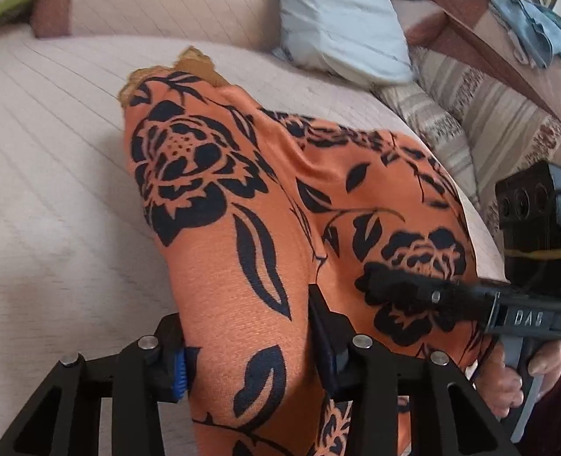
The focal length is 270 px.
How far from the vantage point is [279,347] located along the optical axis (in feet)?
0.26

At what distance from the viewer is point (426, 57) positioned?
0.58 m

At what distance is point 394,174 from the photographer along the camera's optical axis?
18.4 cm

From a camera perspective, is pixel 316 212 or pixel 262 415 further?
pixel 316 212

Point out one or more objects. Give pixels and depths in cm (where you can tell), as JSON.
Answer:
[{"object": "bed", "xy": [12, 184]}, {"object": "orange garment", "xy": [253, 206], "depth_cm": 10.1}, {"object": "striped cushion", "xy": [485, 113]}]

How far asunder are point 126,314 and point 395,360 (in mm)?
147

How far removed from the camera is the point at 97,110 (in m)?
0.21

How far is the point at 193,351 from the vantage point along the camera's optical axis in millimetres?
76

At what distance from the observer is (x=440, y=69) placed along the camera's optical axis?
564 mm

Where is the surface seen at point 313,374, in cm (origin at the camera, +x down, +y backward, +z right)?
(5.1, -8.5, 1.3)

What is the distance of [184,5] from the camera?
35.1 centimetres

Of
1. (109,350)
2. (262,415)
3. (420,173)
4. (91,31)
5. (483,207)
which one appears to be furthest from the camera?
(483,207)

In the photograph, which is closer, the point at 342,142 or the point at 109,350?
the point at 109,350

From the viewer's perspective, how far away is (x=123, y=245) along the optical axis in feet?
0.54

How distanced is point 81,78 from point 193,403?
0.35m

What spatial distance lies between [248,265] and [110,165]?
0.578 feet

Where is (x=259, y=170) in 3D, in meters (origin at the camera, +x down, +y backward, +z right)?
(-0.025, -0.118, -0.009)

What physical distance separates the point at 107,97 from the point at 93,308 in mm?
229
